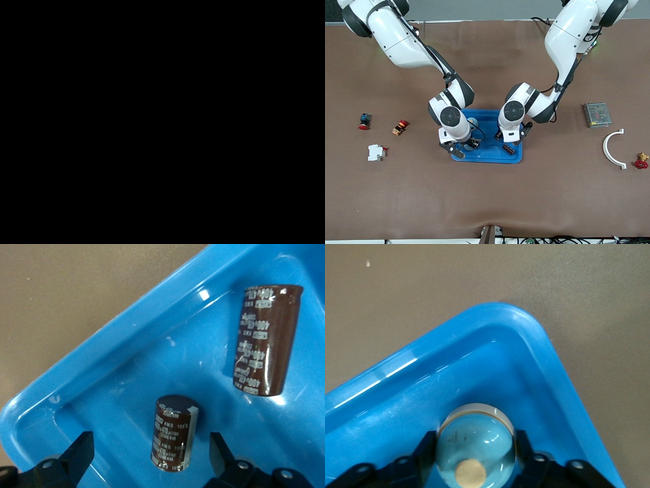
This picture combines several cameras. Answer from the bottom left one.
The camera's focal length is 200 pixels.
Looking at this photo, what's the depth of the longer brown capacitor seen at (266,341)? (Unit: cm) 10.7 centimeters
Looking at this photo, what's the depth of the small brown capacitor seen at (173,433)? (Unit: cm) 12.9 centimeters
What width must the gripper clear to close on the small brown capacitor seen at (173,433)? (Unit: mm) 27 millimeters
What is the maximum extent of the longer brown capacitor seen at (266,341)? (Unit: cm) 6.1 centimeters
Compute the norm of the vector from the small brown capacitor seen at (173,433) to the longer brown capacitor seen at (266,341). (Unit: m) 0.079 meters
